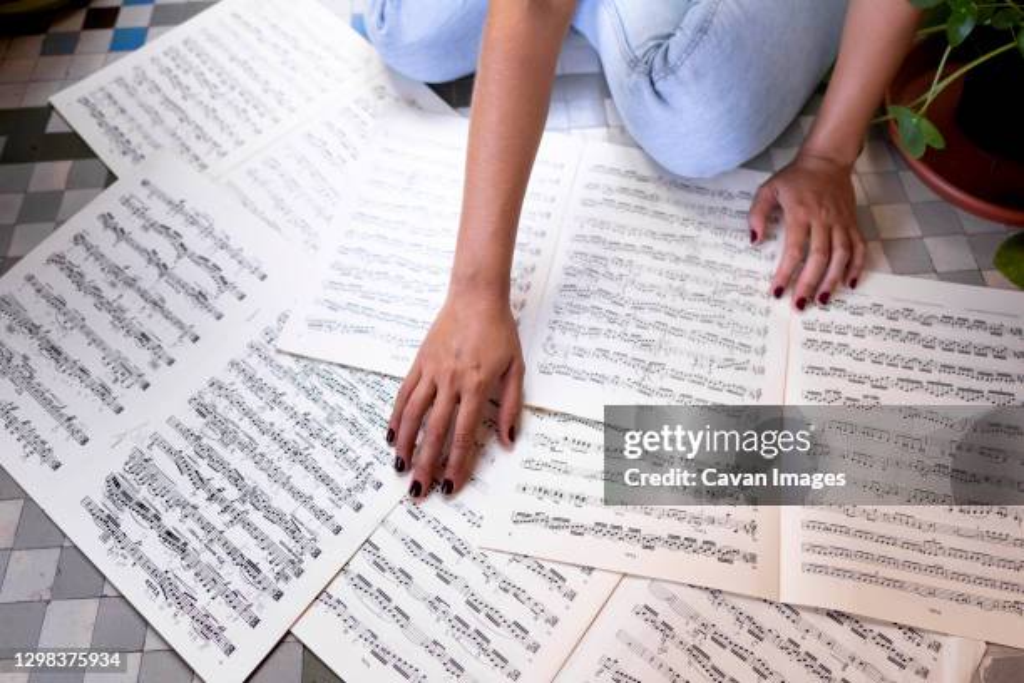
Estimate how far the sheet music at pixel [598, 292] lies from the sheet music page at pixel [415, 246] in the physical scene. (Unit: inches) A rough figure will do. 7 inches
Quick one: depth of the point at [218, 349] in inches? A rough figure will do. 38 inches
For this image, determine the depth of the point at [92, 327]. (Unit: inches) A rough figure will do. 38 inches
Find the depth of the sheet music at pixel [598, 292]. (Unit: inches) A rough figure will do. 39 inches
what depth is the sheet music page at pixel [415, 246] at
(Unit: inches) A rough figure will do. 40 inches
